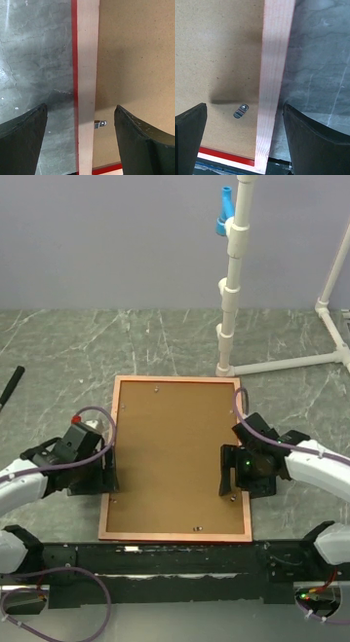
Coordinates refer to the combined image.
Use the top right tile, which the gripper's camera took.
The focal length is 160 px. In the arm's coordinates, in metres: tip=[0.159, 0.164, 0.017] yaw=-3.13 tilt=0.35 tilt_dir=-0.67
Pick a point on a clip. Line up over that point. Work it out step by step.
Clip: at (241, 110)
Spot straight below the gripper: (245, 103)
Error right in the image ≈ -0.004 m
Error up in the image ≈ -0.010 m
Image right, in the arm's axes = (cos(yaw), sin(yaw)) = (cos(-3.13), sin(-3.13)) = (-1.000, -0.012)
Image up, in the arm's axes = (-sin(yaw), cos(yaw)) = (0.012, -1.000)
Move = error right × image right + error up × image up = -0.004 × (-1.000, -0.012) + (-0.010) × (0.012, -1.000) = (0.004, 0.010) m
Goal = tip + move = (0.159, 0.164) + (0.004, 0.010) = (0.163, 0.174) m
Distance to move = √(0.004² + 0.010²) = 0.011 m
Already lined up (within 0.02 m)? 0.011 < 0.02, so yes
